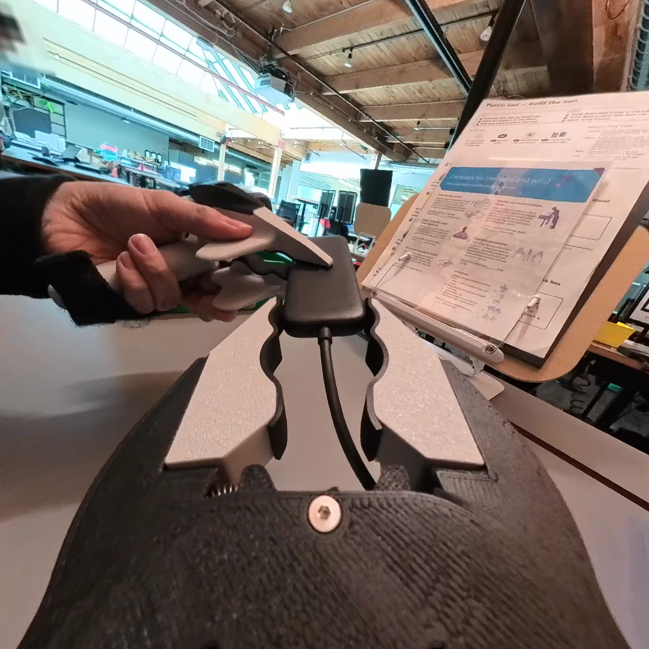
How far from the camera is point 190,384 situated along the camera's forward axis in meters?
0.082

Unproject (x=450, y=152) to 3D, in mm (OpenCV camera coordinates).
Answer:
(237, -323, 511)

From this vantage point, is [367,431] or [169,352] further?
[169,352]

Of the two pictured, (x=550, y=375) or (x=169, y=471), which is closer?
(x=169, y=471)

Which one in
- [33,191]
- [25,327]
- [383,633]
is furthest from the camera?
[25,327]

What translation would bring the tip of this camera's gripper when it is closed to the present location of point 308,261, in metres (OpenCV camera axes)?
(-0.010, -0.024, 0.014)

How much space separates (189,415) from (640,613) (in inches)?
13.54

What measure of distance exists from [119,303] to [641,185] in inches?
22.50

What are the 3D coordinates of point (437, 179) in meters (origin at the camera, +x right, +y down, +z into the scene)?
(0.206, -0.266, 0.498)

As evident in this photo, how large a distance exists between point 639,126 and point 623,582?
53.4 cm

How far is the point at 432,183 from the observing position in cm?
50.0

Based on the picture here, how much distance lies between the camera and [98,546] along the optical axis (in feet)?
0.159

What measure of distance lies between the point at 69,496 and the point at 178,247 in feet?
0.570

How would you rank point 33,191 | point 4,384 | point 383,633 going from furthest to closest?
point 4,384 > point 33,191 > point 383,633

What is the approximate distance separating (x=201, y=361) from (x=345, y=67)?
6730 mm

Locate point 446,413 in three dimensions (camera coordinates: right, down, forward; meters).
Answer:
(0.033, 0.024, 0.073)

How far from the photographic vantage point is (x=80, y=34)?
423.3cm

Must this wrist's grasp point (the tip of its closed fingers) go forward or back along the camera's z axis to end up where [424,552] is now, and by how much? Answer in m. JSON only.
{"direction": "back", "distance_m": 0.108}

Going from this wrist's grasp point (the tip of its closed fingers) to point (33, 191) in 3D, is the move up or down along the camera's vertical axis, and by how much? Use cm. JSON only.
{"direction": "up", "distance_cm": 6.9}

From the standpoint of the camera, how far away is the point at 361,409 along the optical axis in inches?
13.10

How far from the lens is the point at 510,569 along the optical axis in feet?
0.142

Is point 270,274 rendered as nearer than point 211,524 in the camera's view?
No

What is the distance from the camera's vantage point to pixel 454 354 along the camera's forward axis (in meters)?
0.572

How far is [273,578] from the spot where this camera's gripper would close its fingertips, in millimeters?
123

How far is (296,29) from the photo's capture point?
4.227 m

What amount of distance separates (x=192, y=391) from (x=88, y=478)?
18.2 cm

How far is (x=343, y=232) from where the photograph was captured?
447.6cm
